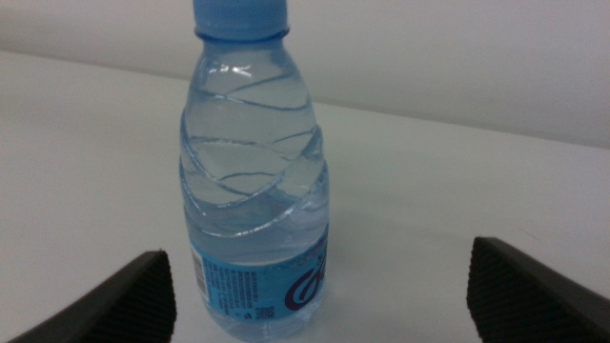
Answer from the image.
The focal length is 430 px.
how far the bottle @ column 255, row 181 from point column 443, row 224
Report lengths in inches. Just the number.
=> 6.7
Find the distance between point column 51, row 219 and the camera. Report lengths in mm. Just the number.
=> 289
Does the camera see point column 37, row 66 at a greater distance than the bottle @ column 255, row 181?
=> yes
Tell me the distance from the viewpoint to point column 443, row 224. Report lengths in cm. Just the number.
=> 29.6
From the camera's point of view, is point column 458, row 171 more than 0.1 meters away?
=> yes
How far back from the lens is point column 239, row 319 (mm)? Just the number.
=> 201
